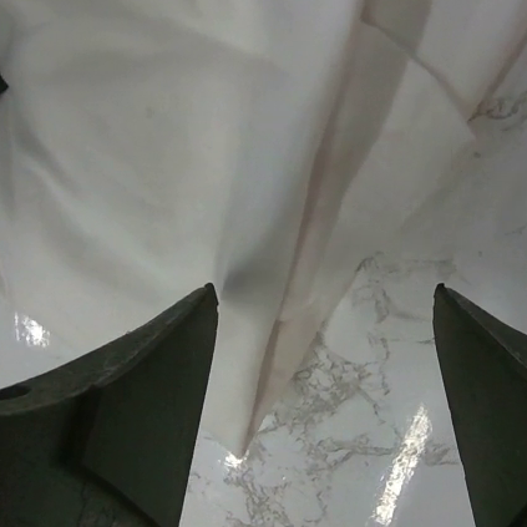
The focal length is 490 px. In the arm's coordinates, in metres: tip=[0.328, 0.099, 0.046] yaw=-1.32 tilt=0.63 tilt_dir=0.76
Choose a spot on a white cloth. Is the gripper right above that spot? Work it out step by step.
White cloth: pixel (231, 111)
Where the gripper would land: (357, 258)
Gap right in the picture: about -0.043 m
Gap up in the picture: about 0.053 m
Picture right, in the arm's axes = (cos(yaw), sin(yaw)) = (cos(-1.32), sin(-1.32)) = (0.248, -0.969)
Picture up, in the arm's axes = (-sin(yaw), cos(yaw)) = (0.969, 0.248)
Move = gap right * picture right + gap up * picture up = -0.043 * (0.248, -0.969) + 0.053 * (0.969, 0.248) = (0.041, 0.055) m
Goal = tip + move = (0.328, 0.099) + (0.041, 0.055) = (0.369, 0.154) m
Length of the move = sqrt(0.041^2 + 0.055^2) = 0.069 m
Lined up (within 0.02 m)? 0.069 >= 0.02, so no
